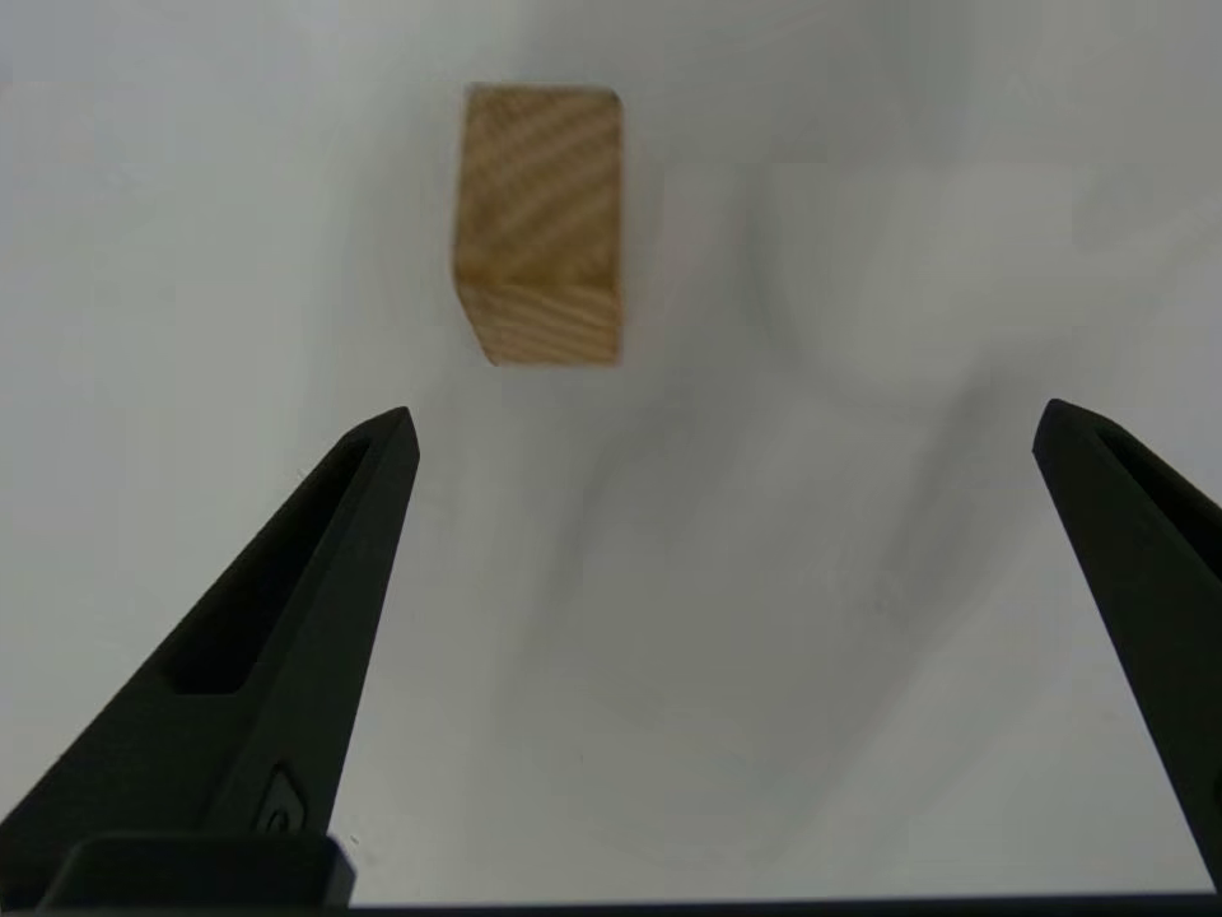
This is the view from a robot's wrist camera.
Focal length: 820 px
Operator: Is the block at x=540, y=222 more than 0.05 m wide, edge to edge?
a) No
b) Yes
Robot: a
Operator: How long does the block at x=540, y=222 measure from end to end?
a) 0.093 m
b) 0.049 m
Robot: b
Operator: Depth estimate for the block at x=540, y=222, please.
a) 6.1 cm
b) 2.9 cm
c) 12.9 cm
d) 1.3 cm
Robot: c
